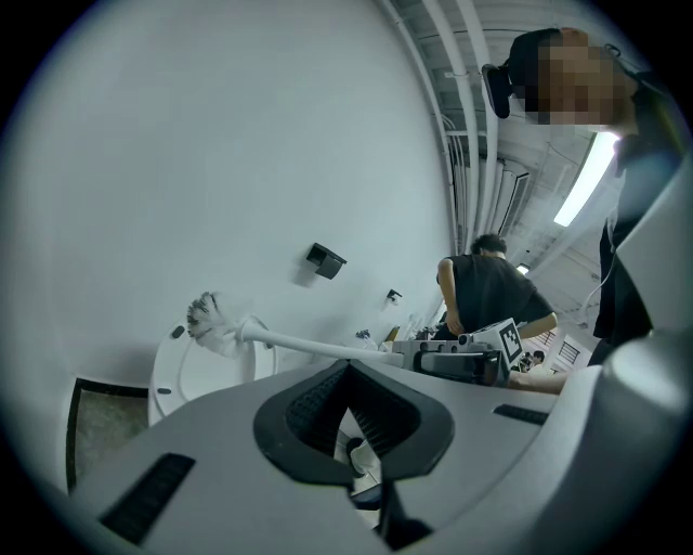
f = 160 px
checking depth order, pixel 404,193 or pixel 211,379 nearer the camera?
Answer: pixel 211,379
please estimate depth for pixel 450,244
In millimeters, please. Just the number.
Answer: 2737
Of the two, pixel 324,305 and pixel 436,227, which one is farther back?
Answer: pixel 436,227
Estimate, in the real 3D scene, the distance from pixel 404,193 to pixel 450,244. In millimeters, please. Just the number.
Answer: 2137
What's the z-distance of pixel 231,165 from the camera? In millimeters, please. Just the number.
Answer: 456
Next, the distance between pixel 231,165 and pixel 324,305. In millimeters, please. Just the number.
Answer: 911
